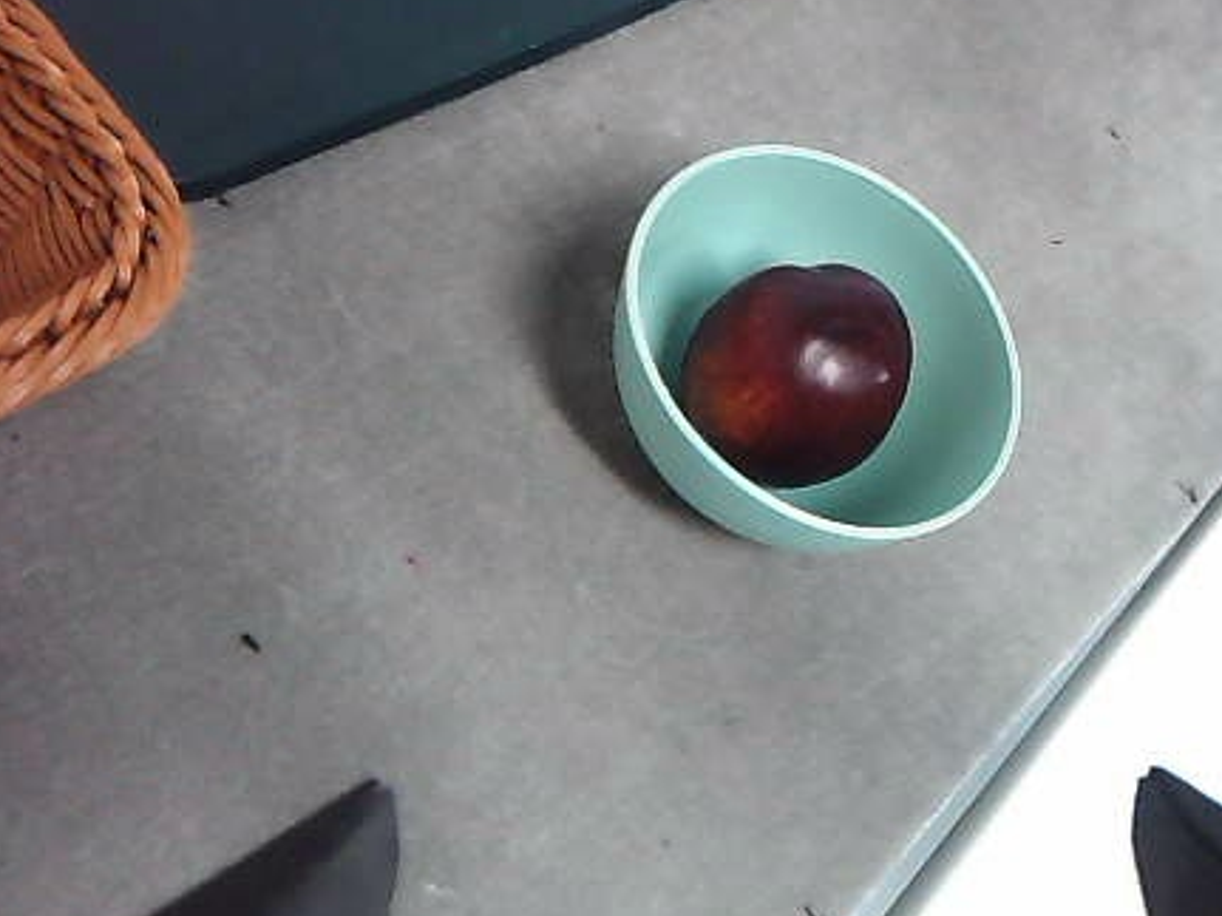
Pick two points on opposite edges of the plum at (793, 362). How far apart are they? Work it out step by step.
Real size ≈ 5.8 cm
Edges: (725, 294), (874, 443)
Size in pixels = √((874 − 725)² + (443 − 294)²) = 211 px
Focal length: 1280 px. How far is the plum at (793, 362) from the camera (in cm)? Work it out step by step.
Distance = focal length × real size ÷ size in pixels = 1280 × 5.8 ÷ 211 = 35.2 cm
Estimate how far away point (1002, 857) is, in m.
0.373
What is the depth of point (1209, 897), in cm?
10.2
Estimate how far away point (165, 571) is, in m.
0.302
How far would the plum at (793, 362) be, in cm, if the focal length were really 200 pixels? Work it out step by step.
Distance = focal length × real size ÷ size in pixels = 200 × 5.8 ÷ 211 = 5.5 cm
